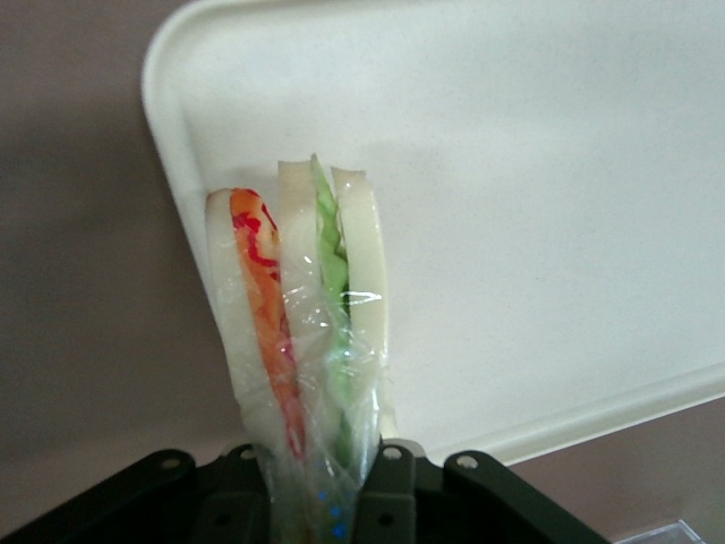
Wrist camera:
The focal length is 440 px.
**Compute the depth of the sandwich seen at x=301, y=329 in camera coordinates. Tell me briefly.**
From the lens, the sandwich seen at x=301, y=329 is about 4.6 inches away.

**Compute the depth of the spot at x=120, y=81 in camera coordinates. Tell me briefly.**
From the lens, the spot at x=120, y=81 is about 6.3 inches away.

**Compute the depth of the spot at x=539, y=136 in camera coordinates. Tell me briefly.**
From the lens, the spot at x=539, y=136 is about 8.1 inches away.

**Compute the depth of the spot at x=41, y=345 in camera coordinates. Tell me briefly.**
From the lens, the spot at x=41, y=345 is about 7.6 inches away.

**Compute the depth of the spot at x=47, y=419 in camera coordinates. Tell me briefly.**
From the lens, the spot at x=47, y=419 is about 8.1 inches away.

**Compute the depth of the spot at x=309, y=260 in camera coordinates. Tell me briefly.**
From the lens, the spot at x=309, y=260 is about 4.9 inches away.

